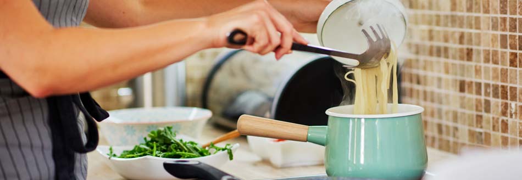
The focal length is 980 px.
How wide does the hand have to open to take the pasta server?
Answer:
About 6 centimeters.
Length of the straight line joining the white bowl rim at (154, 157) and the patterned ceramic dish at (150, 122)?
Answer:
The distance is about 28 centimeters.
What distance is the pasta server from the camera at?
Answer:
Maybe 156 centimeters.
